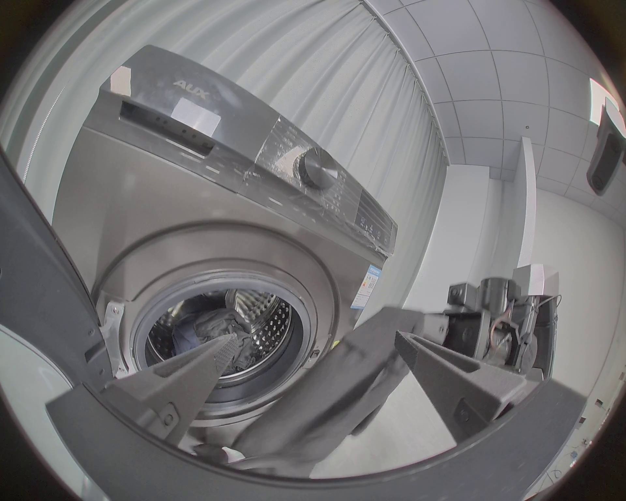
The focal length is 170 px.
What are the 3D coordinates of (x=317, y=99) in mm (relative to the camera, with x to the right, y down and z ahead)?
(25, -809, 730)

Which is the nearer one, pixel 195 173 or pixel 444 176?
pixel 195 173

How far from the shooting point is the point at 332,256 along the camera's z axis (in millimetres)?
293

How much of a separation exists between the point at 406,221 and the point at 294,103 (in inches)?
57.15

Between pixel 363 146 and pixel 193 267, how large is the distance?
3.878ft

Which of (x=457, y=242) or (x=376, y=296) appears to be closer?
(x=376, y=296)

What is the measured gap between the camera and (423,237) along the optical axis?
201.6 centimetres

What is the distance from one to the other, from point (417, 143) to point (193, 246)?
82.80 inches

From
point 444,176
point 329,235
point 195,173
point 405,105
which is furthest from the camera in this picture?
point 444,176

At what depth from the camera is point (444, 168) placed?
7.296 ft

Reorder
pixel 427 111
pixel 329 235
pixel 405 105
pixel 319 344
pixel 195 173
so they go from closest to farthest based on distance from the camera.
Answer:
1. pixel 195 173
2. pixel 329 235
3. pixel 319 344
4. pixel 405 105
5. pixel 427 111

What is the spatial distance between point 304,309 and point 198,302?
0.37m

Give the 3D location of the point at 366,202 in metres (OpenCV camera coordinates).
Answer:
(0.103, -0.091, 0.311)

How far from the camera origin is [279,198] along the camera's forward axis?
20.9cm

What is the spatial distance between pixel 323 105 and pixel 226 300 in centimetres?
104.6

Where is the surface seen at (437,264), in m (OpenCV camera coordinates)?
(1.750, 0.211, 2.049)

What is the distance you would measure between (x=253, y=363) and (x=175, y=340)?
24.0cm

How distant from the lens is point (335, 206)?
25.8 centimetres

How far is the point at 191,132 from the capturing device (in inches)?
5.00

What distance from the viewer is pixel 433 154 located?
178.5 centimetres

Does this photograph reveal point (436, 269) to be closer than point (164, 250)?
No

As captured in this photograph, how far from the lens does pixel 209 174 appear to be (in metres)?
0.15

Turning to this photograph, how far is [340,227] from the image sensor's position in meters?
0.28
